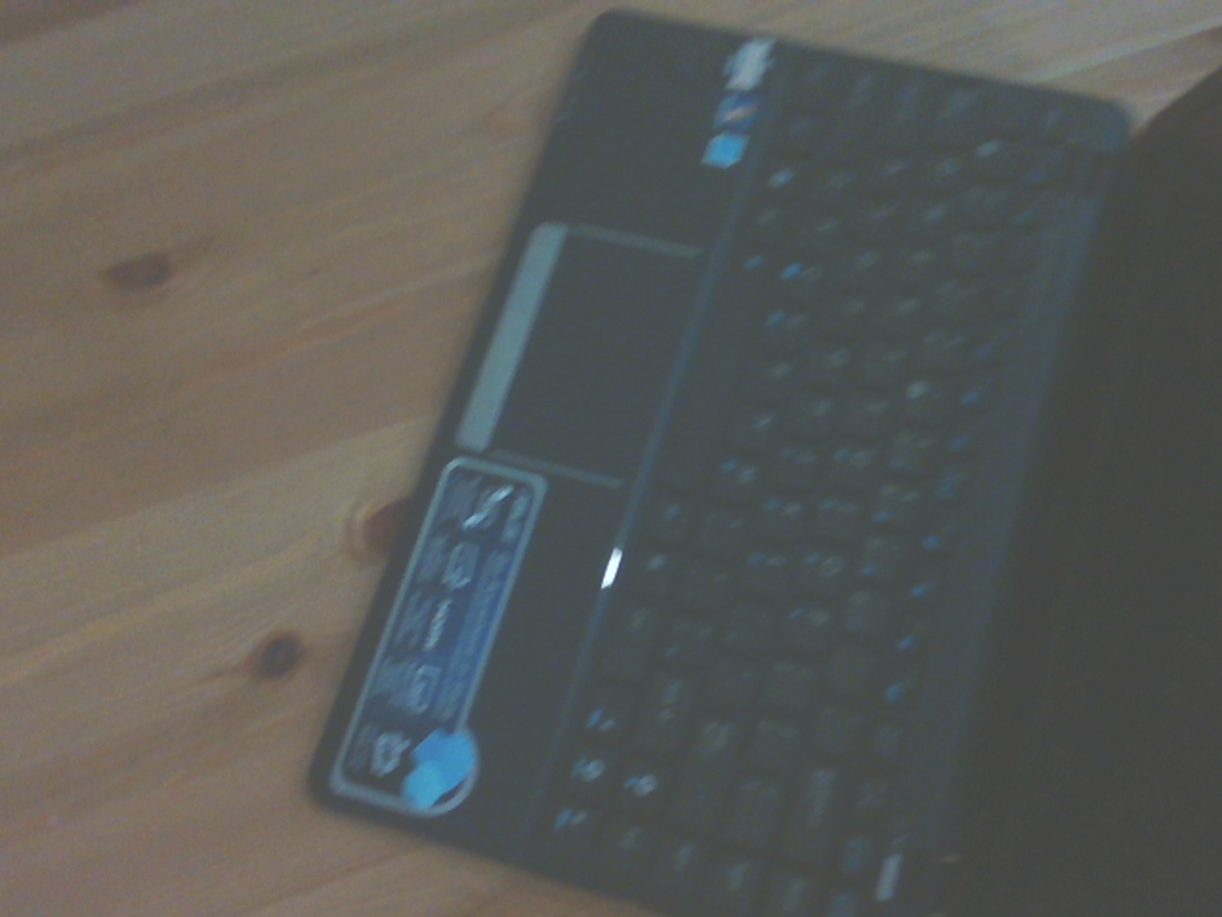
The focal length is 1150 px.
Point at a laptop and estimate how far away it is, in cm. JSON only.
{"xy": [684, 644], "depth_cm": 37.1}
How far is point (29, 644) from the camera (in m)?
0.40
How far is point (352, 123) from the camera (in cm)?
44.6
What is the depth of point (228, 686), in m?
0.39
